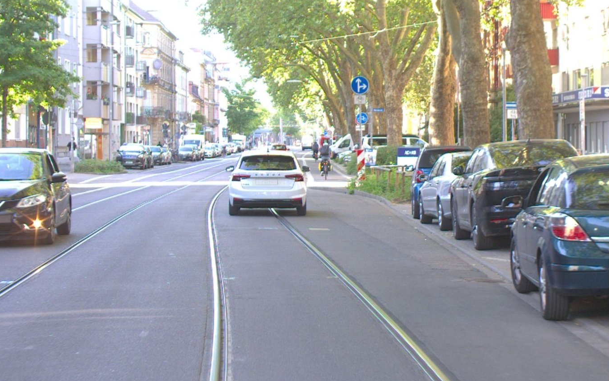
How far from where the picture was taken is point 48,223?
23.7m

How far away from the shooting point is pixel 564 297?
43.8 ft

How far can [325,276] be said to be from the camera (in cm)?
1813

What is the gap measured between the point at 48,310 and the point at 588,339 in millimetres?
5128

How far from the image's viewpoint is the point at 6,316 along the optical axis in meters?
14.0

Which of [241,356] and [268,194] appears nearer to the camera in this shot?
[241,356]

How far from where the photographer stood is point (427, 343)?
1211cm

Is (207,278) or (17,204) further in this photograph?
(17,204)

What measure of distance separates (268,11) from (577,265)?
213 feet

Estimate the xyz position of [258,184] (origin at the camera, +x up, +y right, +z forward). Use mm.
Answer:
(135, -995, 32825)

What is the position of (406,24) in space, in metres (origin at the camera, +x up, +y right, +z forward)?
(8.46, 5.25, 78.50)

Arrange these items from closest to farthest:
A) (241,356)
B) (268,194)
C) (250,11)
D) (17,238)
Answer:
(241,356), (17,238), (268,194), (250,11)

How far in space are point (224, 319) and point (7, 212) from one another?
1047cm

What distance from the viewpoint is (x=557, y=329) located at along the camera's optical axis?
13.3 metres

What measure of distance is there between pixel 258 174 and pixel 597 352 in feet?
70.0

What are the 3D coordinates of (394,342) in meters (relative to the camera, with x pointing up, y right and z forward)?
(-1.19, 0.71, 12.11)

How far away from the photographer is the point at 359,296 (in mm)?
15905

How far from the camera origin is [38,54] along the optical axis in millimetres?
60331

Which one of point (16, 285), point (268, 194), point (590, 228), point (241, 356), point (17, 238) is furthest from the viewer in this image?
point (268, 194)

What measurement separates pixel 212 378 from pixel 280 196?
73.0 feet

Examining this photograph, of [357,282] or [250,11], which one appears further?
[250,11]

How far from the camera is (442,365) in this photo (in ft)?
35.8

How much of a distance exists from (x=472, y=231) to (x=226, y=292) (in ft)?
31.2
